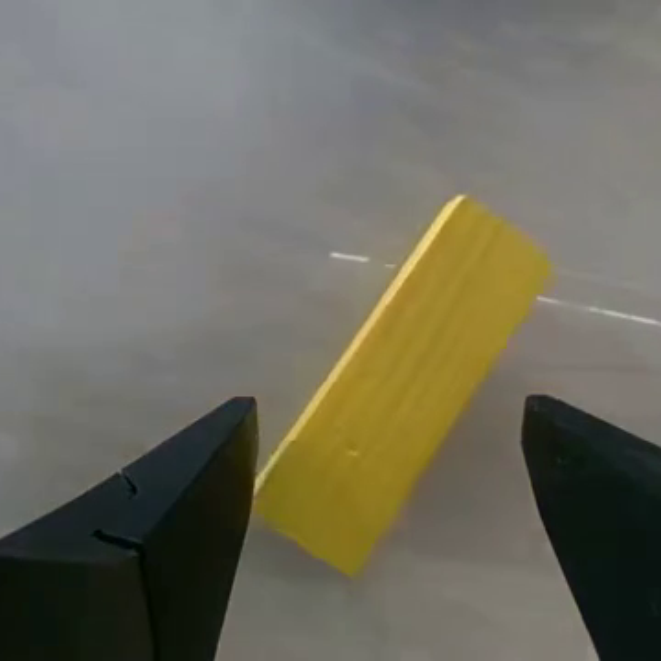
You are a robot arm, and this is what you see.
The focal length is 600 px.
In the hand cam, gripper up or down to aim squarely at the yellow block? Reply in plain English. Move the hand up.
